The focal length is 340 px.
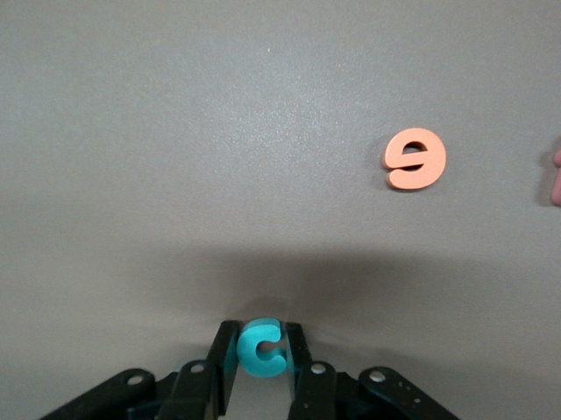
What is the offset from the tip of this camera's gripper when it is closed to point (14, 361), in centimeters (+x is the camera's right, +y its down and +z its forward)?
(-12.1, 1.0, 0.1)

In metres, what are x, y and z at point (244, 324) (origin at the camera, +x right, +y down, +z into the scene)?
(-0.018, 0.051, 0.157)

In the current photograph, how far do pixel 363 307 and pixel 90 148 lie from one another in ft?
0.477

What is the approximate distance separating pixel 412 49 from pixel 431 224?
0.077 meters

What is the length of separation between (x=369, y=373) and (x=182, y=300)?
0.090 metres

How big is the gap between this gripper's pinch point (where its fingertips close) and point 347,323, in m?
0.043

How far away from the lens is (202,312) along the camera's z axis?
158mm

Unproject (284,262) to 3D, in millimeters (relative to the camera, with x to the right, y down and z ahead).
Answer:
(1, 22, 154)

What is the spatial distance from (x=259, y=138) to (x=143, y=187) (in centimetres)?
5.8

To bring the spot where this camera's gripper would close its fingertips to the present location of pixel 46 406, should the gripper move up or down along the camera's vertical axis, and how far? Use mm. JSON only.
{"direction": "down", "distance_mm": 32}

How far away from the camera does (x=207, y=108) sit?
0.153 meters

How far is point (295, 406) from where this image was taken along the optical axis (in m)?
0.091

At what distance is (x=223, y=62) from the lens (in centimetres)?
15.1

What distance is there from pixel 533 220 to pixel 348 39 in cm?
11.2

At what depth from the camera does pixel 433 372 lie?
152mm

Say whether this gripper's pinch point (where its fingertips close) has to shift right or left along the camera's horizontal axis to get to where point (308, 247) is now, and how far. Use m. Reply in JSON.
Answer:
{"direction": "right", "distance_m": 0.022}

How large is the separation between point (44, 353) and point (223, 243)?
0.104 metres

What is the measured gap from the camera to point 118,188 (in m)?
0.157

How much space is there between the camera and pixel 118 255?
159mm

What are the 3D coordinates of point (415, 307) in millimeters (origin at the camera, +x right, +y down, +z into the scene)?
(59, 42, 151)

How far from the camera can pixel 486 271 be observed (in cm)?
14.9

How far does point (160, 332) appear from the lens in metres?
0.159
